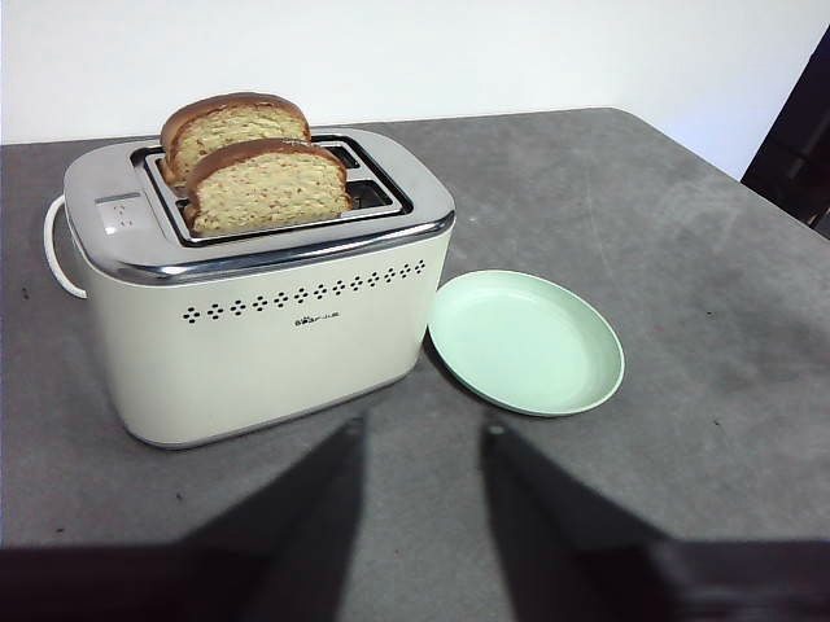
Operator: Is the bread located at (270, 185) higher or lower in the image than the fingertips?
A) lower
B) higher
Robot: B
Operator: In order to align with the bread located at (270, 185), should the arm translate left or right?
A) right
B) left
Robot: B
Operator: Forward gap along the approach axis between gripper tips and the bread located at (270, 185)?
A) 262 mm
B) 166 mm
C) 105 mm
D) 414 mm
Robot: A
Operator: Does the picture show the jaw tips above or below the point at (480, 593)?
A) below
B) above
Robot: B
